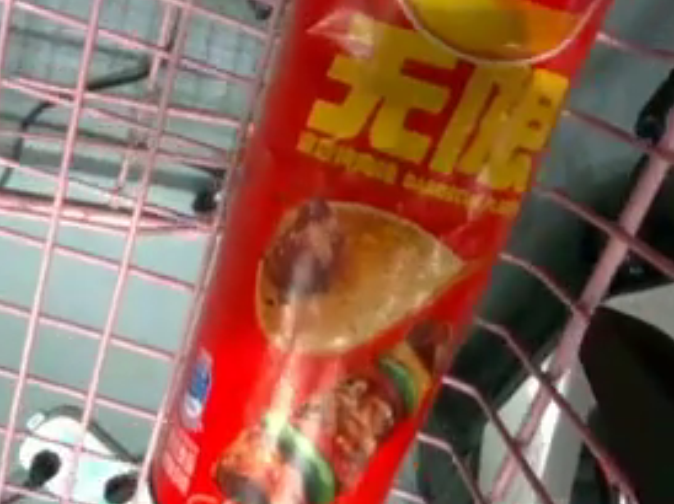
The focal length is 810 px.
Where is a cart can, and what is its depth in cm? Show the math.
Position in the image: (377, 281)
Endpoints: (243, 163), (493, 262)
Span in pixels = √((493 − 243)² + (262 − 163)²) = 269 px
Physical span ≈ 6.2 cm
Distance = focal length × physical span ÷ span in pixels = 810 × 6.2 ÷ 269 = 18.7 cm
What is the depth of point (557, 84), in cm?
16.9
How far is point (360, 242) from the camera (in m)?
0.180
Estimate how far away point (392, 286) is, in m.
0.184
